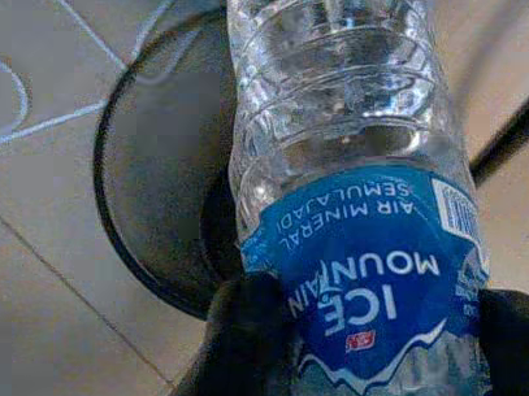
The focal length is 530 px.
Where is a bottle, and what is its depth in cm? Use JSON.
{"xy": [351, 181], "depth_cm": 9.6}
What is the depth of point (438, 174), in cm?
10.3
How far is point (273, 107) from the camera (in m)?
0.12
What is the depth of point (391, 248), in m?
0.09
